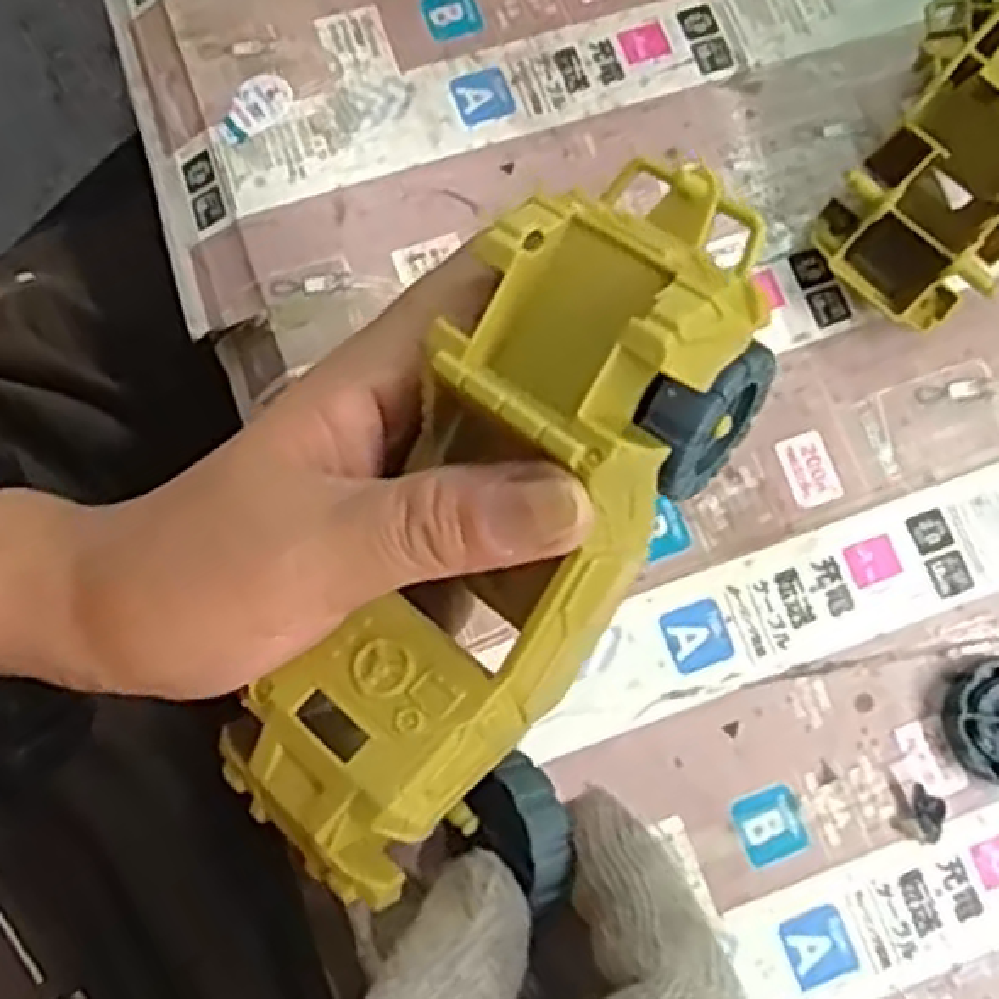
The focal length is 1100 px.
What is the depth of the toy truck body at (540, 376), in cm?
23.8
